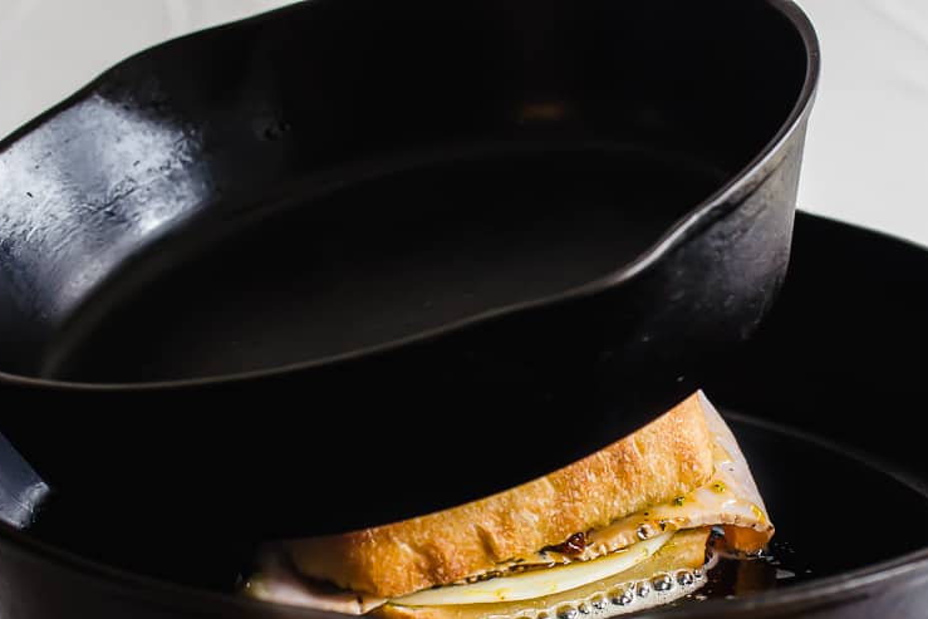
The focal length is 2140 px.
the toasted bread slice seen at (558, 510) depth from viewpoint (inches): 18.9
